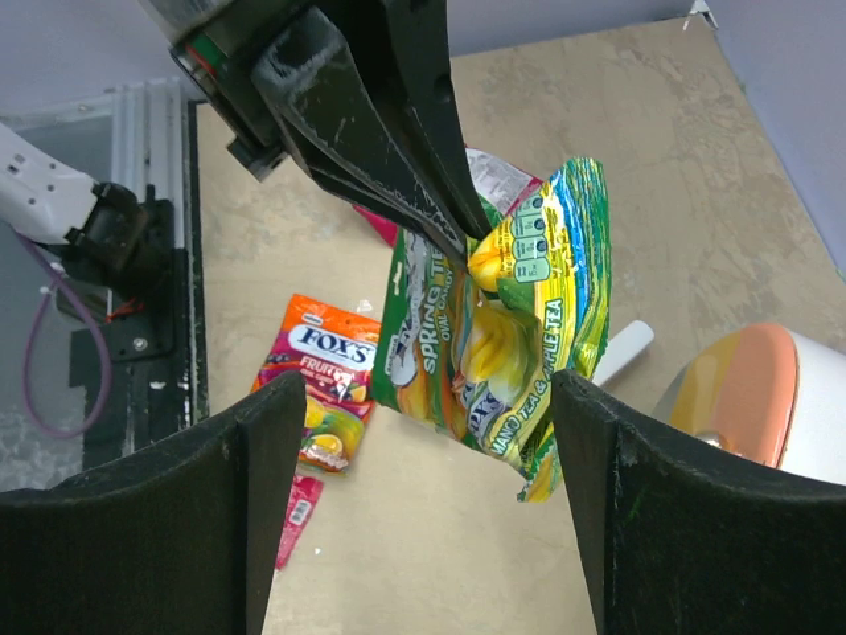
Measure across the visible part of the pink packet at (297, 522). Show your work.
Physical span ≈ 7.3 cm
Opposite edges: (290, 554), (309, 477)
Span in the image = √((309 - 290)² + (554 - 477)²) = 79 px
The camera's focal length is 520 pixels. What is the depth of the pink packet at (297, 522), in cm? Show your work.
Distance from the camera = focal length × physical span / span in the image = 520 × 7.3 / 79 = 48.1 cm
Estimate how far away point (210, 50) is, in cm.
11.5
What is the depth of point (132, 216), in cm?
49.9
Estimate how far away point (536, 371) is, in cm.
18.9
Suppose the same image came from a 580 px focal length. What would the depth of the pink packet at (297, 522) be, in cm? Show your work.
Distance from the camera = focal length × physical span / span in the image = 580 × 7.3 / 79 = 53.6 cm
